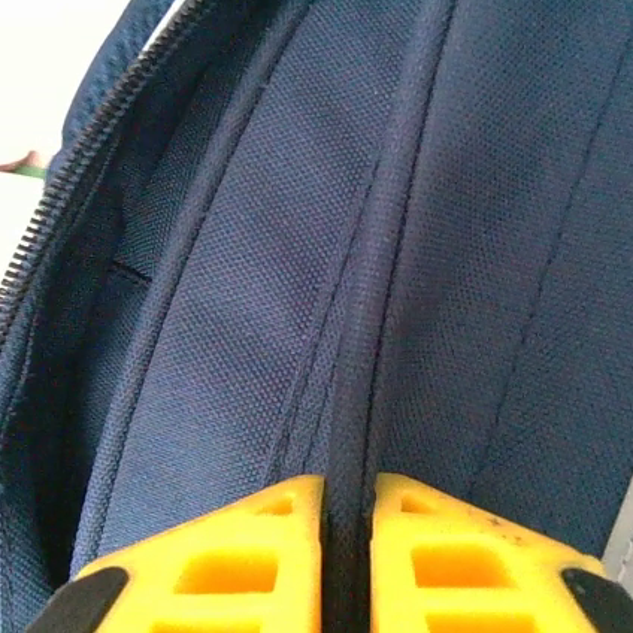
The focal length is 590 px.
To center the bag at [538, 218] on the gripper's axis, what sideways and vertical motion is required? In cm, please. Right by 3.2 cm, then up by 3.9 cm
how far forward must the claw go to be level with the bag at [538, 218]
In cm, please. Around 2.5 cm
